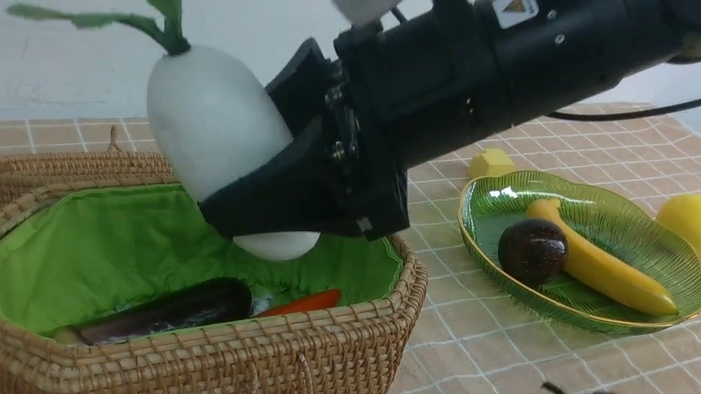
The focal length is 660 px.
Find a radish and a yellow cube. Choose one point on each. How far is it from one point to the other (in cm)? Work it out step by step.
Radish: at (208, 125), depth ≈ 32.1 cm
Yellow cube: at (492, 163), depth ≈ 76.5 cm
Difference in the image plane ≈ 25.9 cm
Depth difference = 76.5 − 32.1 = 44.4 cm
Straight-line distance = √(difference in the image plane² + depth difference²) = √(25.9² + 44.4²) = 51.4 cm
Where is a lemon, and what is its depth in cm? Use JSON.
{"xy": [692, 220], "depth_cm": 70.5}
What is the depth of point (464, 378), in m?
0.55
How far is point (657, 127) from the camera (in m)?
1.12
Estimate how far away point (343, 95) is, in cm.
29.5
